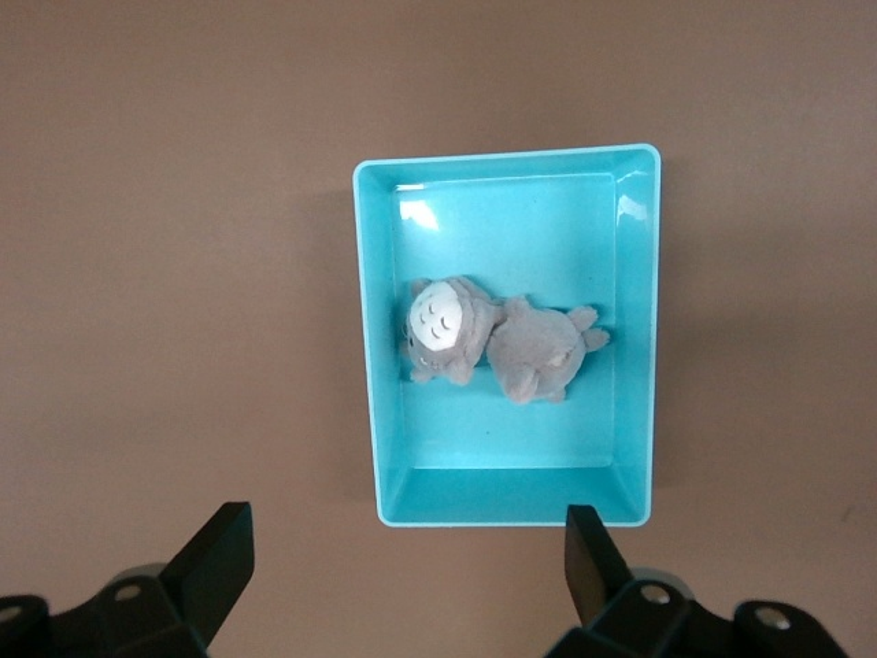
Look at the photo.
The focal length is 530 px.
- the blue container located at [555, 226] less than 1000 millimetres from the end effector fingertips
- yes
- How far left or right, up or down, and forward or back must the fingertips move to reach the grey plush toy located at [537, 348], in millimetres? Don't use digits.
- right ninety-four millimetres; up twenty-three millimetres; forward three hundred ten millimetres
